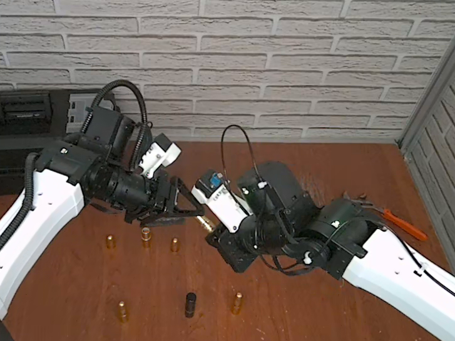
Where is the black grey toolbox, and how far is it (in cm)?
(1, 131), 102.8 cm
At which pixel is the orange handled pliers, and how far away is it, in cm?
(403, 224), 105.5 cm
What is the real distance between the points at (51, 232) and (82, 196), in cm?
6.2
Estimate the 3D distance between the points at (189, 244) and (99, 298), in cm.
23.0
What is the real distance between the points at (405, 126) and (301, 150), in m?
0.296
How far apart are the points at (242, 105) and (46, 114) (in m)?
0.499
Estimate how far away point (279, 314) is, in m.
0.927
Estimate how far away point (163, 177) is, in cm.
67.9
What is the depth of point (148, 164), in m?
0.726
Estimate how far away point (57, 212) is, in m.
0.526
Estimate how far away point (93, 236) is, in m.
1.038
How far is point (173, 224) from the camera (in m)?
0.753
